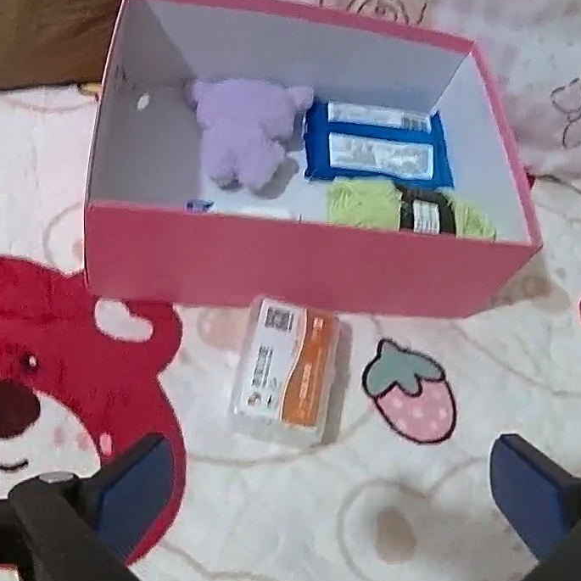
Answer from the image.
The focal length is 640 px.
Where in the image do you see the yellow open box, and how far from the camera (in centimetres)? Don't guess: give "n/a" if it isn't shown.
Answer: n/a
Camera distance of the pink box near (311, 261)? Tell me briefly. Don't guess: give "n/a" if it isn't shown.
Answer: The pink box near (311, 261) appears at a camera distance of 38.4 cm.
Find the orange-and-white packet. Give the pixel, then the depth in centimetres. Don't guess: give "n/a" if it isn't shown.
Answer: (290, 371), 39.0 cm
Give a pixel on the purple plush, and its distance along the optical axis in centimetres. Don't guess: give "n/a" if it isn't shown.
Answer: (248, 134), 45.9 cm
